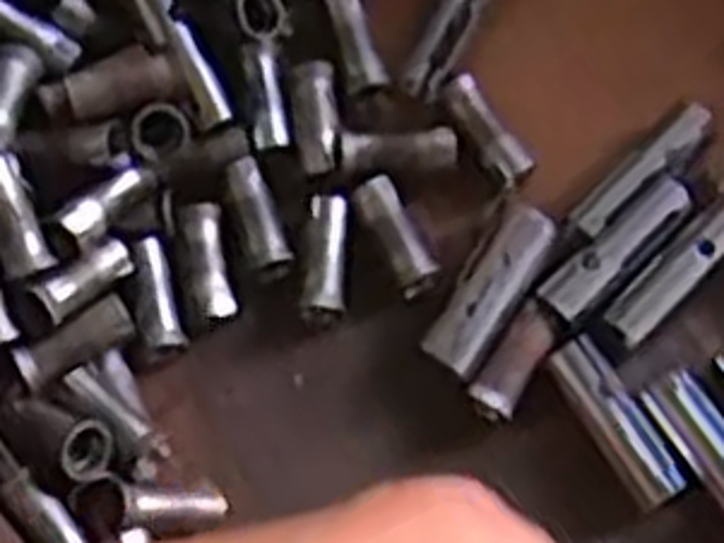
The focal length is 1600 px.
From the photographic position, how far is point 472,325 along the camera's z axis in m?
0.325

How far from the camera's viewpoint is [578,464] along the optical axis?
331 millimetres

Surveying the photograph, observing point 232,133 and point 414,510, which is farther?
point 232,133

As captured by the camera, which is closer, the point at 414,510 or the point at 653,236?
the point at 414,510

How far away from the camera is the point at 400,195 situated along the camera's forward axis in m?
0.342

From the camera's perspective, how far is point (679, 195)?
0.335m

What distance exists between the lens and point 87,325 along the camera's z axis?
0.324m

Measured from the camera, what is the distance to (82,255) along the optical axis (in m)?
0.326

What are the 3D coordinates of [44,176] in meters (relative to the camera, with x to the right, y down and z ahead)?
(-0.065, -0.020, 0.330)

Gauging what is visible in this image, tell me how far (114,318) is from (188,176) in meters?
0.037

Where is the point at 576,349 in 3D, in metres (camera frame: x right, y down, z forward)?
(0.043, 0.016, 0.324)

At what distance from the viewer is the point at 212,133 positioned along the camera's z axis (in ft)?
1.124

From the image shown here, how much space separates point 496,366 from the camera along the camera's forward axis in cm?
32.5

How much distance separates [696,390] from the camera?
0.320 meters

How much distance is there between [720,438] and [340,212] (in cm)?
9.0

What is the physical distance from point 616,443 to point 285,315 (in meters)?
0.074

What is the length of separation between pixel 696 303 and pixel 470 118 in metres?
0.061

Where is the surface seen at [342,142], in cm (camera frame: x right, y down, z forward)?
(-0.4, -2.7, 34.0)

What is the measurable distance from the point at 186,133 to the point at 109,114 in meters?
0.019

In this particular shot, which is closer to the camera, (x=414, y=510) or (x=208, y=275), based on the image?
(x=414, y=510)

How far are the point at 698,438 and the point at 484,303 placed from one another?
5.0cm
